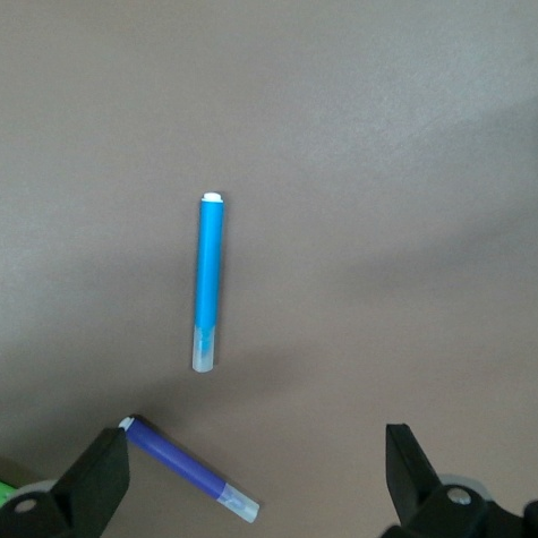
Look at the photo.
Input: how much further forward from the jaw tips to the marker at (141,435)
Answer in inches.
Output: 6.4 inches
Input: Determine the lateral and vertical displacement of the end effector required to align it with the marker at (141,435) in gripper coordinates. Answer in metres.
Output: Left by 0.098 metres / down by 0.083 metres
